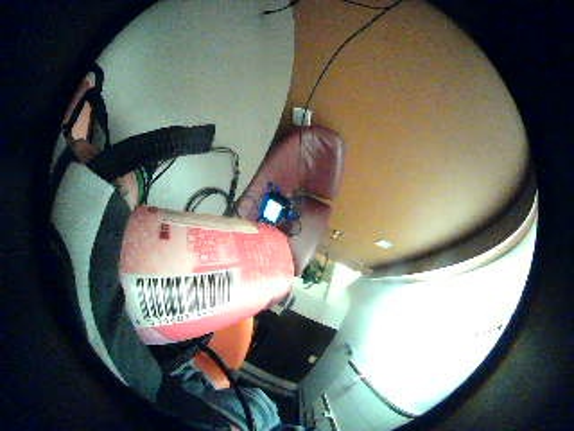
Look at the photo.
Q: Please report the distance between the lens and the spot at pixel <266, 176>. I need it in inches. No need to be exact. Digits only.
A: 21
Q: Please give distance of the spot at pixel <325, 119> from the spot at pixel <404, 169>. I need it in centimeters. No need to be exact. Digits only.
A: 50
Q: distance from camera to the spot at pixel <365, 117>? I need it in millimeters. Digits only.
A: 505
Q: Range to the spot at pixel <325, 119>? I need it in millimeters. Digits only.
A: 612
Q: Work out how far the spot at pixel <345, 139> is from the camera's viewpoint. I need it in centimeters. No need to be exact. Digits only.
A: 65
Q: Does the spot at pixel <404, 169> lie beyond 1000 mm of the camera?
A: no
